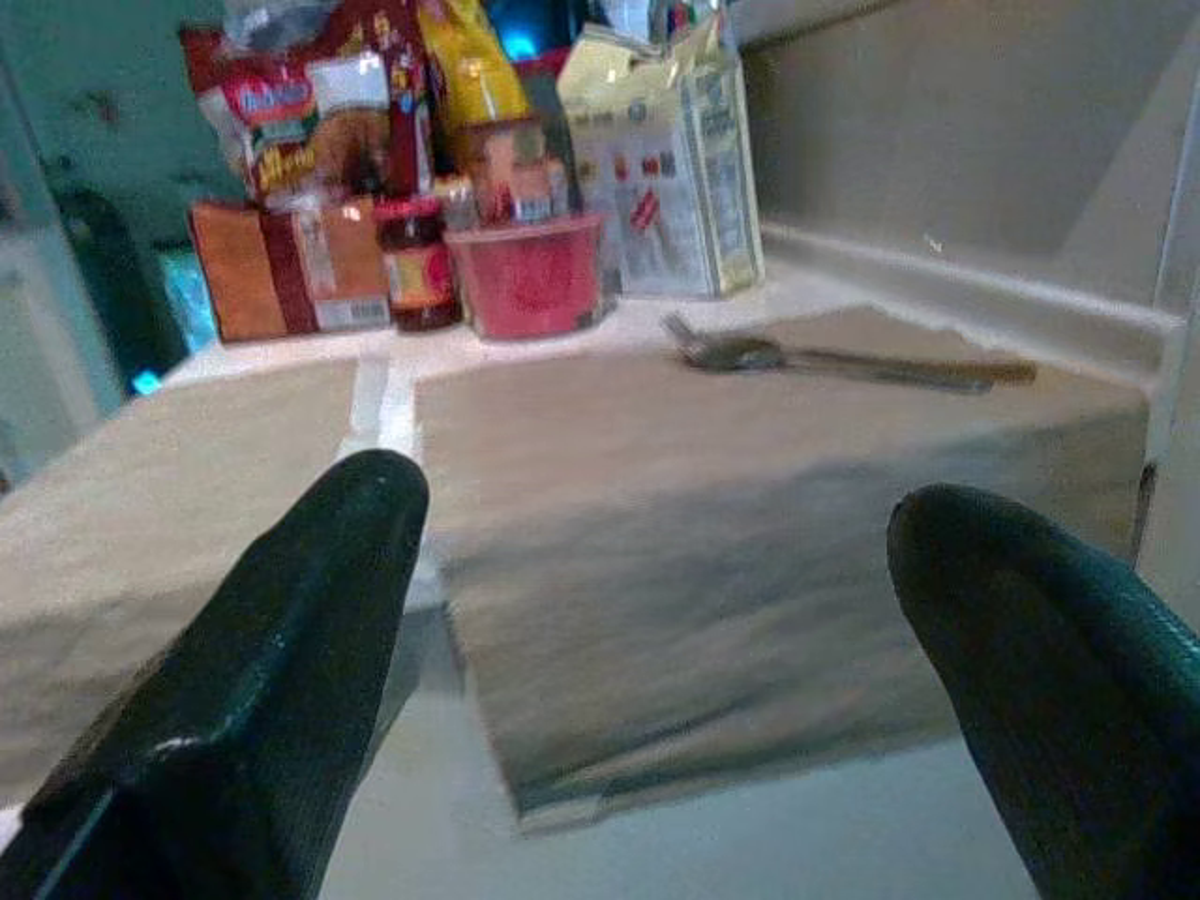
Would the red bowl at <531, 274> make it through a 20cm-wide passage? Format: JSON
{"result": true}
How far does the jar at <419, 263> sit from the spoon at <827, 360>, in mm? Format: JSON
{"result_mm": 356}
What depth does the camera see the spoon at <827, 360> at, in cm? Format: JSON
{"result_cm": 44.4}
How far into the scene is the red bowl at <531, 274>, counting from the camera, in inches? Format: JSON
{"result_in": 22.0}
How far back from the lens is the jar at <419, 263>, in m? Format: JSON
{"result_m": 0.632}
